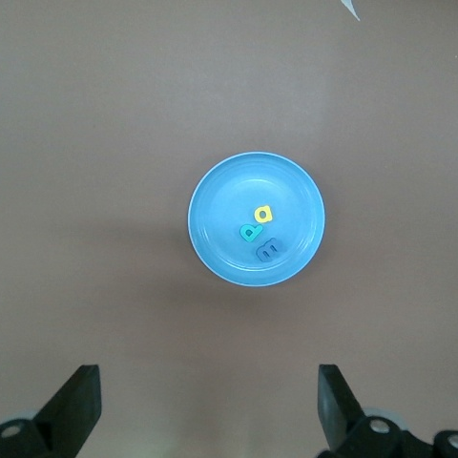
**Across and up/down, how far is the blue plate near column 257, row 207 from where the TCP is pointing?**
4.4cm to the right and 6.6cm up

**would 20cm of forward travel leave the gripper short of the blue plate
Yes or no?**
Yes

